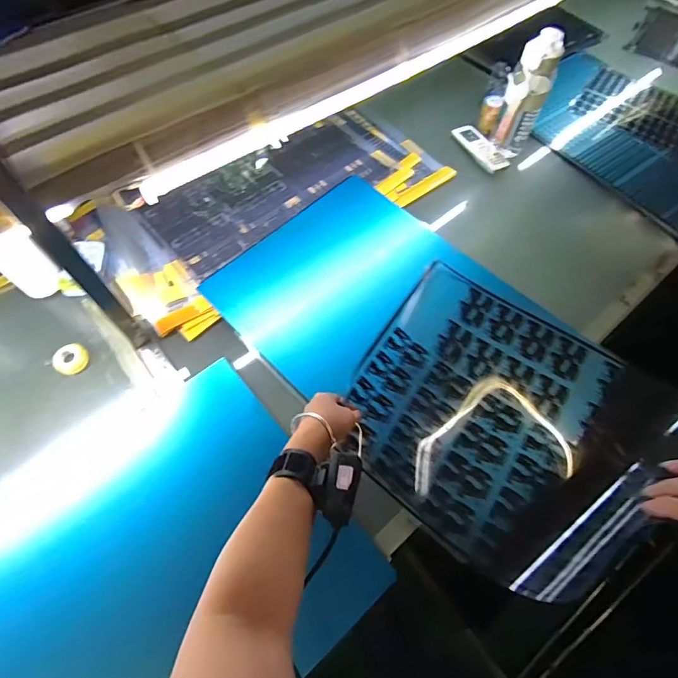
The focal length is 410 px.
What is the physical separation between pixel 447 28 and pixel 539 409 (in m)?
0.622

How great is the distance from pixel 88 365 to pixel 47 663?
0.418 meters

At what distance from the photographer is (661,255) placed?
838 mm

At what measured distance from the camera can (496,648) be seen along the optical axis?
918 mm

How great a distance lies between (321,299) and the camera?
0.752 meters

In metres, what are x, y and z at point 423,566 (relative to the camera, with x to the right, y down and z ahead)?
(0.210, 0.564, 1.012)

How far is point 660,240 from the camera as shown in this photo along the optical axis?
0.842 metres

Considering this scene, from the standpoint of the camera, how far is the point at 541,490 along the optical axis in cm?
59.9

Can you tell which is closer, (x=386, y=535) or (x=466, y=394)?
(x=386, y=535)

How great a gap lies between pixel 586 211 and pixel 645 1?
0.865 metres

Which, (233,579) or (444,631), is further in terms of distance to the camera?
(444,631)

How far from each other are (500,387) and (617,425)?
0.625 feet

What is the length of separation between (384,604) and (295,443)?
2.490ft

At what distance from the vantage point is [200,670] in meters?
0.259

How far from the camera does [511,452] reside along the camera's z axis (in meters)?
0.622

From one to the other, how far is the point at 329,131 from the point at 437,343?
23.28 inches

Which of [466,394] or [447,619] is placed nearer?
[466,394]

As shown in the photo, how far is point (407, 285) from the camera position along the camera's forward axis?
2.457 ft

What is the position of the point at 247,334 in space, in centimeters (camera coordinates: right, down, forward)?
(-15.9, -0.7, 71.0)

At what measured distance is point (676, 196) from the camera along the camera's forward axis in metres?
1.000

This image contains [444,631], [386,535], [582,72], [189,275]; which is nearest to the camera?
[386,535]

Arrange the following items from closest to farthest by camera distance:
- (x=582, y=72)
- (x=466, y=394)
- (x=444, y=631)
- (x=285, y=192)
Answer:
1. (x=466, y=394)
2. (x=285, y=192)
3. (x=444, y=631)
4. (x=582, y=72)

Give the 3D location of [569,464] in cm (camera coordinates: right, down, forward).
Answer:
(34.8, 19.0, 61.7)
